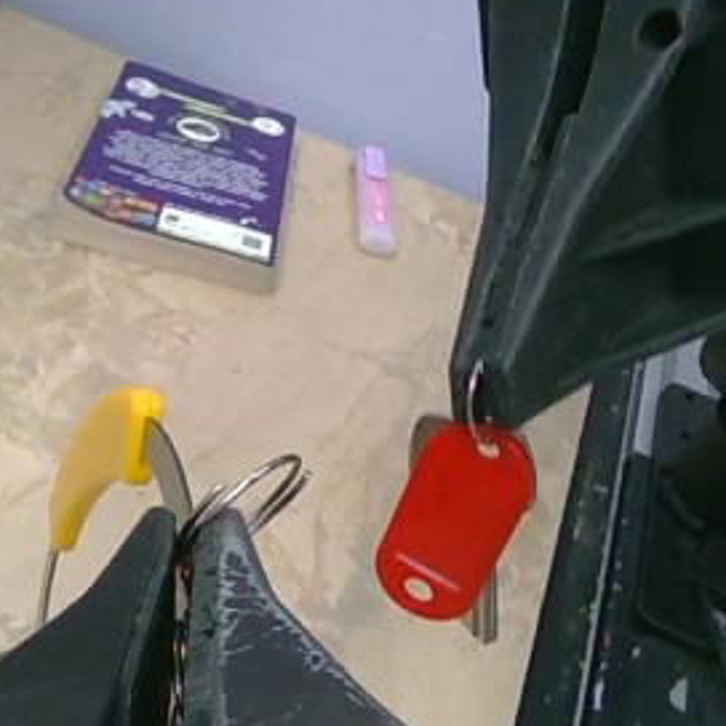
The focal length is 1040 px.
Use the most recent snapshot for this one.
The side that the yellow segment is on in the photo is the left.
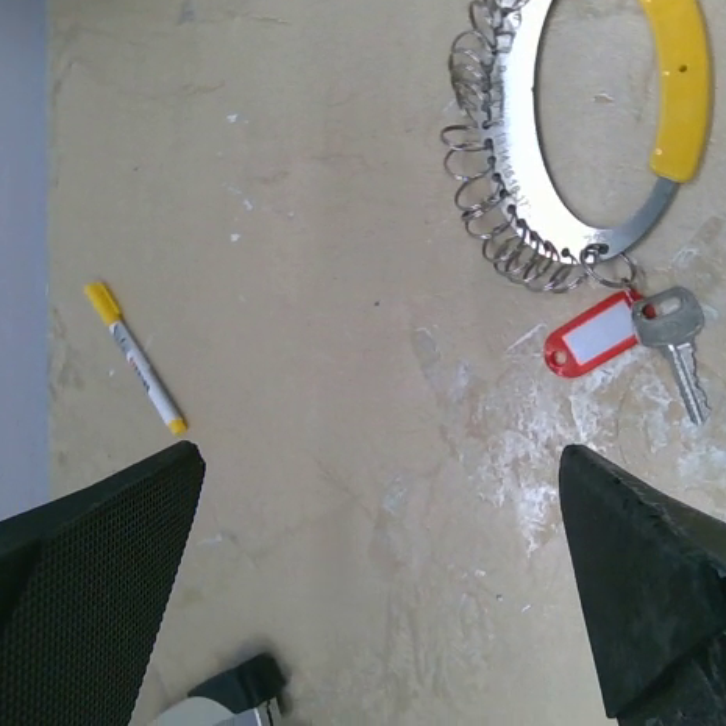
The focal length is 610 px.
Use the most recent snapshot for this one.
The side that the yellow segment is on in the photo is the left.
